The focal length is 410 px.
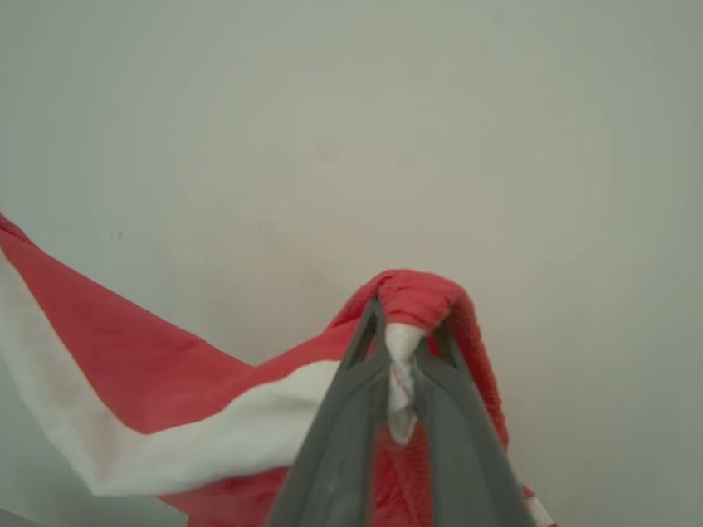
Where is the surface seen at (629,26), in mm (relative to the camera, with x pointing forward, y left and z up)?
(199, -144, 125)

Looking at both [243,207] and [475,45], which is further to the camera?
[243,207]

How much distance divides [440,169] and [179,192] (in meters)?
0.23

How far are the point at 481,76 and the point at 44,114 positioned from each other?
1.351 ft

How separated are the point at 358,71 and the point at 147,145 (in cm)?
20.6

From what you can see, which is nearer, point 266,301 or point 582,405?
point 582,405

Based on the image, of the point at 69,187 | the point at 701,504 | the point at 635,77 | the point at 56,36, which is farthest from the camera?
the point at 69,187

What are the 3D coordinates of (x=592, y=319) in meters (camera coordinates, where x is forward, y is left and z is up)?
(0.242, -0.155, -0.035)

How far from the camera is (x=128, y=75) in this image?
0.37m

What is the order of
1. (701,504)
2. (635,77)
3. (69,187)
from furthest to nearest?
(69,187)
(701,504)
(635,77)

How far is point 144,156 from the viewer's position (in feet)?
1.27

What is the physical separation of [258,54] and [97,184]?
8.65 inches

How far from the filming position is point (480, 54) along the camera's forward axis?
0.783ft

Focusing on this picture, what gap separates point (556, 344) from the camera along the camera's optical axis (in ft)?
0.84

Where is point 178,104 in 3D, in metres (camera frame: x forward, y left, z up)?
(0.355, 0.133, 0.124)

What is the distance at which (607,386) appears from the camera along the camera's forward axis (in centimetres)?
24.7

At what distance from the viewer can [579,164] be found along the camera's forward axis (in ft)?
0.74

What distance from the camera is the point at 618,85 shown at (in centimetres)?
20.7

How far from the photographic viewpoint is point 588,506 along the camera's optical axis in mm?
274

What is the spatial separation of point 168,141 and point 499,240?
11.06 inches

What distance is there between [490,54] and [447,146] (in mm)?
56

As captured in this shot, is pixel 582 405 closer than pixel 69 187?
Yes

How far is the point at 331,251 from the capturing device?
32.3 centimetres
